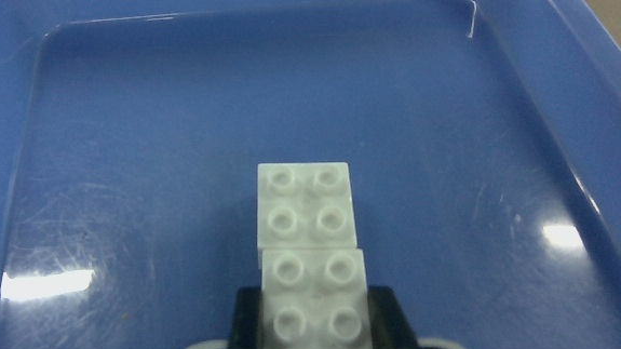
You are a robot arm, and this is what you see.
Would a 5.7 inches advance of the TCP along its approach vector fall short of the tray at (118, 81)? Write 1 for yes and 0 for no.
Answer:
0
how much do we translate the arm in the plane at right angles to the fingers to target the tray at (118, 81)
A rough figure will do. Don't use digits.
Answer:
left by three inches / up by three inches
